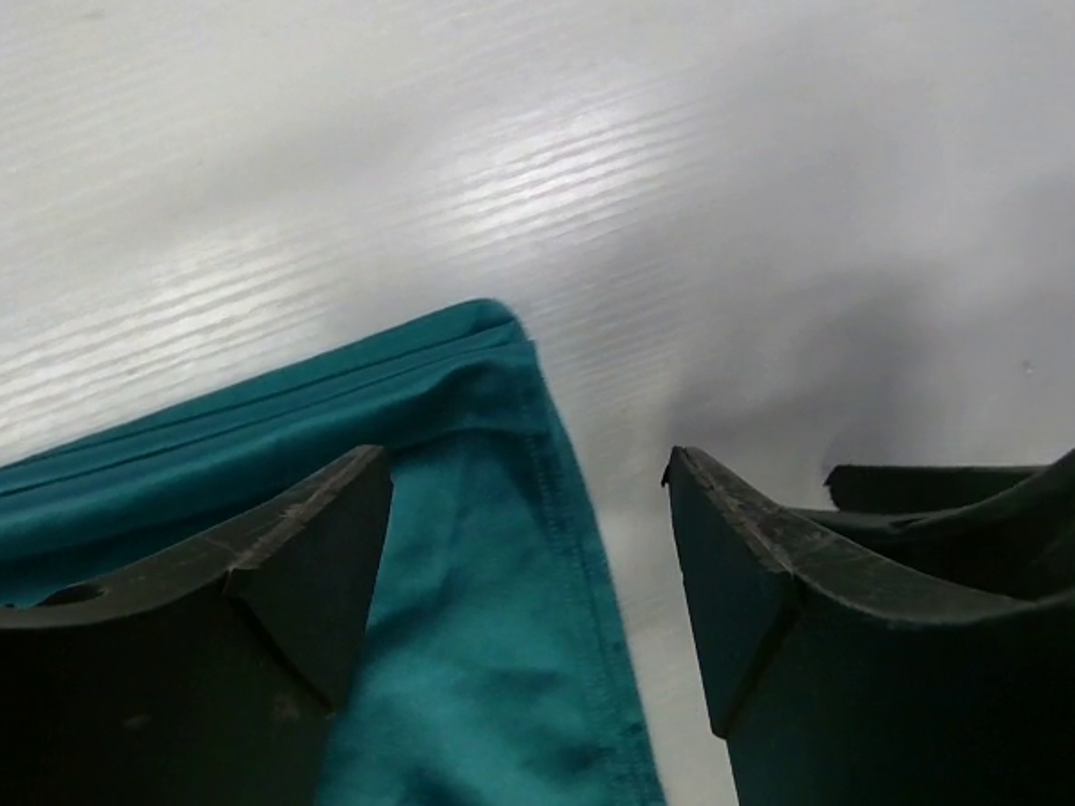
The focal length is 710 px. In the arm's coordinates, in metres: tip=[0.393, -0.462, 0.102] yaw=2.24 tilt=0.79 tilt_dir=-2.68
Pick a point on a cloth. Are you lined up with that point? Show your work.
Cloth: at (497, 696)
Where the gripper would land if lowered straight down: (489, 409)
Error right in the image: about 0.003 m
Error up in the image: about -0.106 m
Image right, in the arm's axes = (cos(yaw), sin(yaw)) = (cos(2.24), sin(2.24)) = (-0.620, 0.784)
Image up, in the arm's axes = (-sin(yaw), cos(yaw)) = (-0.784, -0.620)
Move = error right * image right + error up * image up = 0.003 * (-0.620, 0.784) + (-0.106) * (-0.784, -0.620) = (0.081, 0.068) m
Target = tip + move = (0.393, -0.462) + (0.081, 0.068) = (0.474, -0.394) m
Distance to move = sqrt(0.081^2 + 0.068^2) = 0.106 m
Lined up (within 0.02 m)? 0.106 >= 0.02, so no
